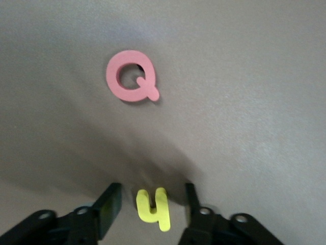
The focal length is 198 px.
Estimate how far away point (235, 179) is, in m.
0.15
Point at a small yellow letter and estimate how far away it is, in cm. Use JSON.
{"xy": [162, 209], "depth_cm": 14.7}
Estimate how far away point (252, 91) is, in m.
0.14
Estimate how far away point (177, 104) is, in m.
0.14
